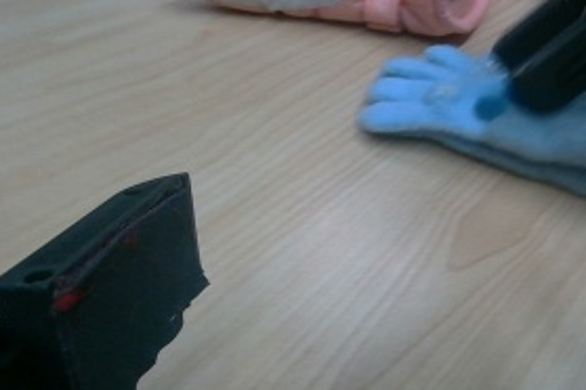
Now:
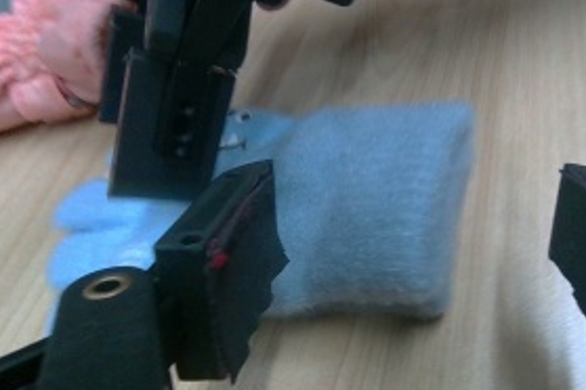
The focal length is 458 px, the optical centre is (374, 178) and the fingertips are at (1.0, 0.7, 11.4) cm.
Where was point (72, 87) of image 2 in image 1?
[406, 9]
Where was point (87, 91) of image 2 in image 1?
[413, 16]
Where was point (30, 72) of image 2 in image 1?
out of view
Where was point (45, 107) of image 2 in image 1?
[381, 16]
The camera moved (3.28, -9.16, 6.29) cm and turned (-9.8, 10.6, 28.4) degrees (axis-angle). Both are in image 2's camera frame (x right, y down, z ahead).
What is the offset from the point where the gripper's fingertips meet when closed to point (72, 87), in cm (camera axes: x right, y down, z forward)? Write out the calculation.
In image 1: (406, 9)
Lens distortion: small
Corrected for the turn = (406, 9) rotated by (9.8, -10.6, -28.4) degrees = (209, -61)
Disparity in y = -61 − 87 = -148 px
Pixels from centre = -61 − 178 = -239 px
Depth = (focal length × move down − pixels from centre × move ahead) ÷ disparity = (458 × (-9.16) − (-239) × 6.29) ÷ (-148) = (-4195.28 − (-1503.31)) ÷ (-148) = -2691.97 ÷ (-148) = 18.2 cm
Right of the camera = (x − centre x) × depth ÷ focal length = (72 − 374) × 18.2 ÷ 458 = -12.0 cm
Down from the camera = (y − centre y) × depth ÷ focal length = (87 − 178) × 18.2 ÷ 458 = -3.6 cm
From the fingertips = (right, down, depth) − fingertips = (-12.0, -3.6, 18.2) − (1.0, 0.7, 11.4) = (-13.0, -4.3, 6.8) cm
Would the fingertips close on that exact spot? no
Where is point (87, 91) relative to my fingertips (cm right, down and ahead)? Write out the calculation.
In image 1: (413, 16)
Lens distortion: small
Corrected for the turn = (413, 16) rotated by (9.8, -10.6, -28.4) degrees = (220, -57)
Disparity in y = -57 − 91 = -148 px
Pixels from centre = -57 − 178 = -235 px
Depth = (focal length × move down − pixels from centre × move ahead) ÷ disparity = (458 × (-9.16) − (-235) × 6.29) ÷ (-148) = (-4195.28 − (-1478.15)) ÷ (-148) = -2717.13 ÷ (-148) = 18.4 cm
Right of the camera ≈ -11.7 cm
Down from the camera ≈ -3.6 cm
From the fingertips = (right, down, depth) − fingertips = (-11.7, -3.6, 18.4) − (1.0, 0.7, 11.4) = (-12.7, -4.3, 7.0) cm
Would the fingertips close on that exact spot? no
